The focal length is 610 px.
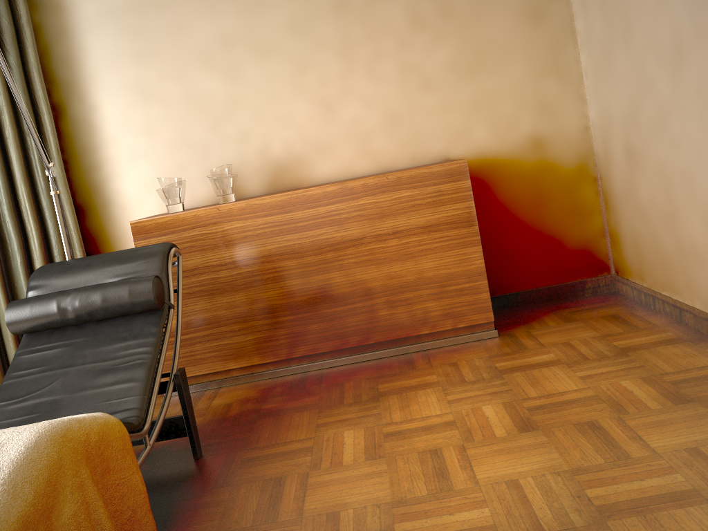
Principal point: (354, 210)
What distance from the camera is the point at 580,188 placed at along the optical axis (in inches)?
134

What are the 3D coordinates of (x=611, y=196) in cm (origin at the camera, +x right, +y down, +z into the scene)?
(139, -8, 329)

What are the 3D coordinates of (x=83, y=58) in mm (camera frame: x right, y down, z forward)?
(-1486, -835, 3352)

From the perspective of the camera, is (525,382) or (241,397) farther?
(241,397)

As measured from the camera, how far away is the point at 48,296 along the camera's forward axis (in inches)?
89.1

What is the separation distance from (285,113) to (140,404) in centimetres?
185

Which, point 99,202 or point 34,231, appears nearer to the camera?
point 34,231

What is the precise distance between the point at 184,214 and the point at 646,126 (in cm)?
220

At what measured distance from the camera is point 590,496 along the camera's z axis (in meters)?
1.61

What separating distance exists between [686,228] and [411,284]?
1236mm

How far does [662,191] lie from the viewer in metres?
2.73

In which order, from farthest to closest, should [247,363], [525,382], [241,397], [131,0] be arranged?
1. [131,0]
2. [247,363]
3. [241,397]
4. [525,382]

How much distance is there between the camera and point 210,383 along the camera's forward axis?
10.0 feet

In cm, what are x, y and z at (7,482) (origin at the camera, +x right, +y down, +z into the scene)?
(-69, 55, 123)

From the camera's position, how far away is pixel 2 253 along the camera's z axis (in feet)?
9.92

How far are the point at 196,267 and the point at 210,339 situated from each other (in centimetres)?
36

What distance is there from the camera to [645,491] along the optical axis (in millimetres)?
1587

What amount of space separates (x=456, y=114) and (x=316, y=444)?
194 centimetres

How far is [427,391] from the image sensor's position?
2513 mm

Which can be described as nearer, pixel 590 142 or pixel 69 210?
pixel 69 210

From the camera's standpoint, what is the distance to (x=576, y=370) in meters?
2.44

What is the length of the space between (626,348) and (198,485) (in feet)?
5.87

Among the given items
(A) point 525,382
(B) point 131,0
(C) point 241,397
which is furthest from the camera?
(B) point 131,0
